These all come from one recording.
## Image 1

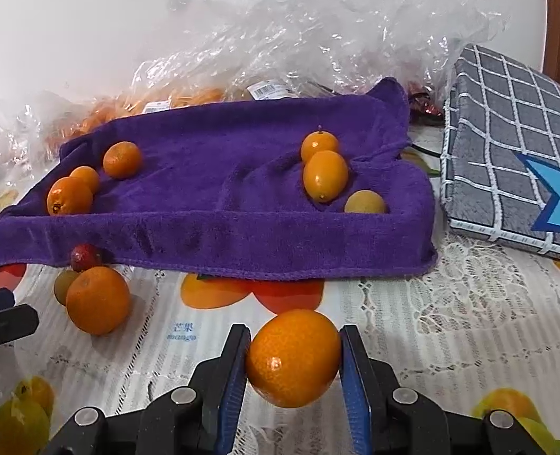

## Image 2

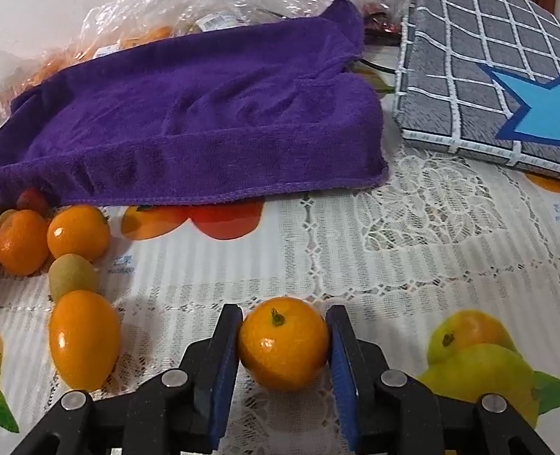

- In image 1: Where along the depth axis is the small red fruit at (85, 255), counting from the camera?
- 19.2 cm
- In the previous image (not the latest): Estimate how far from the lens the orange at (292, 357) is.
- 9.6 cm
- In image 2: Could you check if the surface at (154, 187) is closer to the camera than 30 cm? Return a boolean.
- true
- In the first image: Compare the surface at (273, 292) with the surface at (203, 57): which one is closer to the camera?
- the surface at (273, 292)
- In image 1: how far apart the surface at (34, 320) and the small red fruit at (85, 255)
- 5.8 cm
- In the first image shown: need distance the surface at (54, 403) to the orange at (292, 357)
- 14.3 cm
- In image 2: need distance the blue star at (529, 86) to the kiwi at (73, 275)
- 33.2 cm
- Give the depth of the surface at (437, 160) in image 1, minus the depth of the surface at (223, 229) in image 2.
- 11.4 cm
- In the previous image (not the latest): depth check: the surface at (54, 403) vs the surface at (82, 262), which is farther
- the surface at (82, 262)
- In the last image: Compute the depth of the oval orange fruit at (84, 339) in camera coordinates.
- 10.7 cm
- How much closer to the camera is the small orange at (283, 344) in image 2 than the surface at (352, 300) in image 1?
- 7.3 cm
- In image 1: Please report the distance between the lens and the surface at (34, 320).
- 15.1 cm
